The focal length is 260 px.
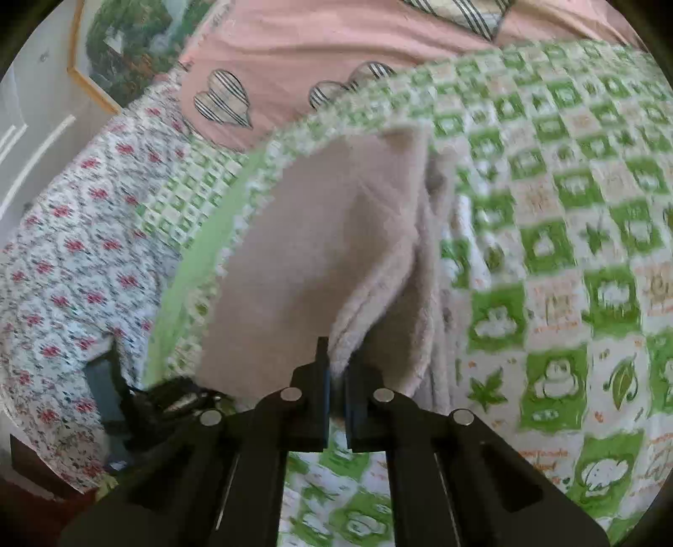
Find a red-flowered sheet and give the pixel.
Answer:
[76,261]

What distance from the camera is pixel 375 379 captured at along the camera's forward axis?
8.7 centimetres

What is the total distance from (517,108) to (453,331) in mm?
253

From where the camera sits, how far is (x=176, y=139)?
0.597 m

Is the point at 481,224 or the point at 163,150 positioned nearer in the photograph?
the point at 481,224

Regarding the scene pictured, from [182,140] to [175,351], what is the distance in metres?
0.632

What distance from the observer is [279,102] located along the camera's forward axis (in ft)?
1.568

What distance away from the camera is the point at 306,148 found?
42.9 centimetres

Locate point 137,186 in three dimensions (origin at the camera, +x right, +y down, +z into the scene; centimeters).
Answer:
(-53.9, -25.3, 52.8)

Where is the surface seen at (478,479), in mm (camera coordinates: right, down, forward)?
(35, 49, 41)

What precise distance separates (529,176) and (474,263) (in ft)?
0.315

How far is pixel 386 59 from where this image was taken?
0.330 m

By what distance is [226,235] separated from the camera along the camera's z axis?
0.485 meters

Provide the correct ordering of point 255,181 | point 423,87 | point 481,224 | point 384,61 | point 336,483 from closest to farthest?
point 336,483, point 481,224, point 423,87, point 384,61, point 255,181

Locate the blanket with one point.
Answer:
[568, 253]

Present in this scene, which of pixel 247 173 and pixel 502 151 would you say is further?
pixel 247 173

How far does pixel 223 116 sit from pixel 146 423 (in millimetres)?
712

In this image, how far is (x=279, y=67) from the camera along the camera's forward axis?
1.268 feet

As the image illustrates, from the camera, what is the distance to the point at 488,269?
15.7 cm
